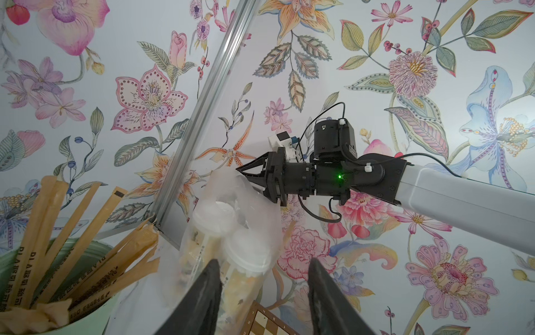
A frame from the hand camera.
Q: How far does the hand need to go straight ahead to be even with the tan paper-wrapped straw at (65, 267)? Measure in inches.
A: 2.6 inches.
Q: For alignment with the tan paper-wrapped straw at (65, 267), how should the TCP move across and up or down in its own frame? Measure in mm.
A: Left 207 millimetres / down 90 millimetres.
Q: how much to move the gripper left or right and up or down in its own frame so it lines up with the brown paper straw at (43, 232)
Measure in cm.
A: Left 21.5 centimetres / down 5.0 centimetres.
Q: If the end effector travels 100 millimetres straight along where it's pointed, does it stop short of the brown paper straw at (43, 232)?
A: No.
